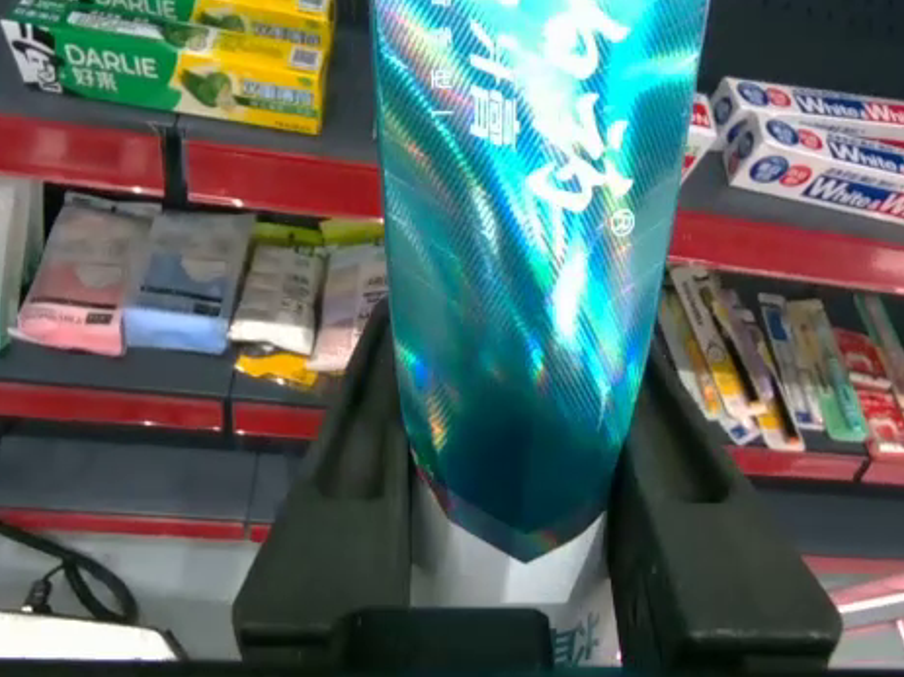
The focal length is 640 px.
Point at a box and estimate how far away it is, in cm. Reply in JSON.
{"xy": [102, 55], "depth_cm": 39.4}
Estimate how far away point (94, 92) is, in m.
0.413
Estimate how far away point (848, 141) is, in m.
0.482
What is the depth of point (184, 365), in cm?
79.3
